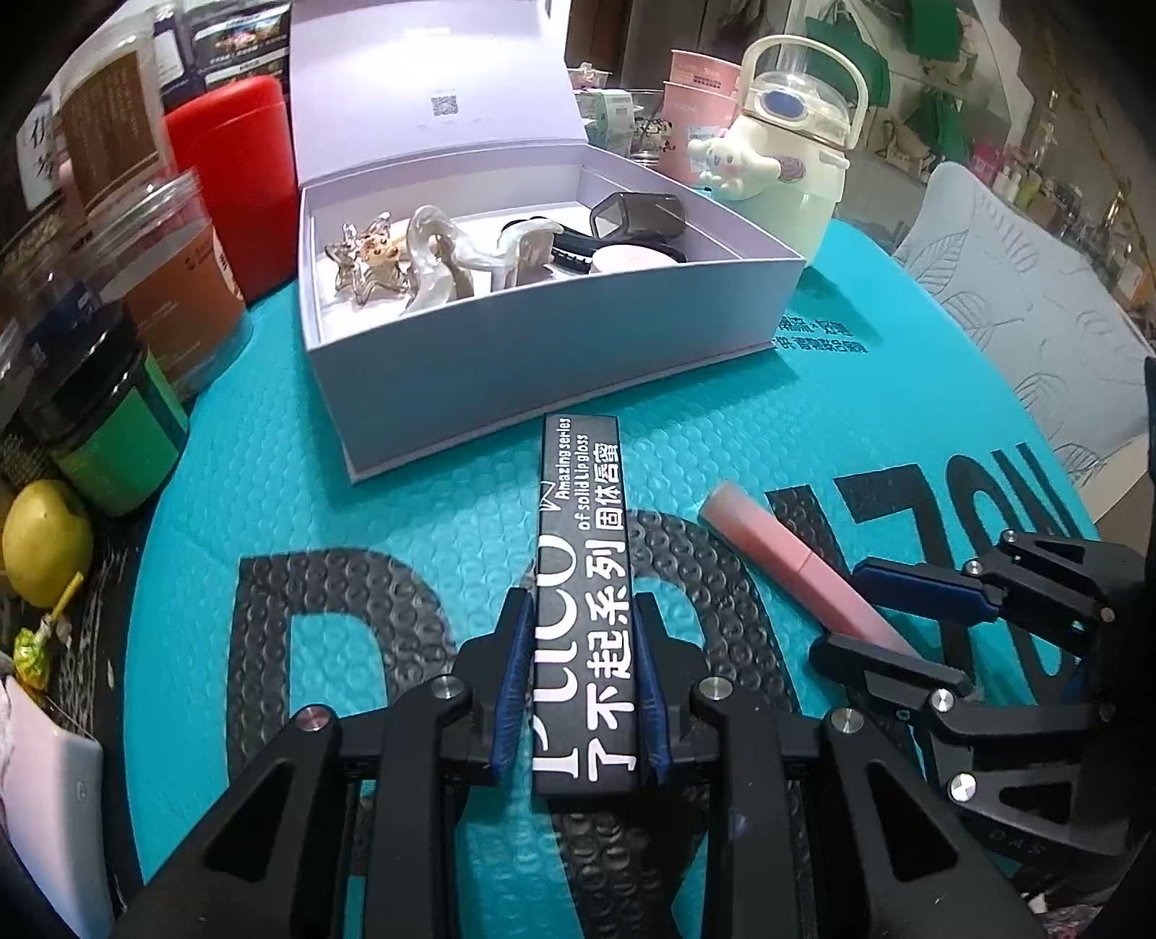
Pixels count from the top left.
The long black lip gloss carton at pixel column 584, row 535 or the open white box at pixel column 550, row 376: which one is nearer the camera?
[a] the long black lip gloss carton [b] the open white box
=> a
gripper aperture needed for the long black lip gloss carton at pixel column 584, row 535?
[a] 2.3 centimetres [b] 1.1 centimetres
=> a
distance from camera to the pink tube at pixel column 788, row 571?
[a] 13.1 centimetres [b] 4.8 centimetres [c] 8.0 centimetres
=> a
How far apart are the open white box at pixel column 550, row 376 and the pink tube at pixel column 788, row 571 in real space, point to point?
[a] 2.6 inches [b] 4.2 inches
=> b
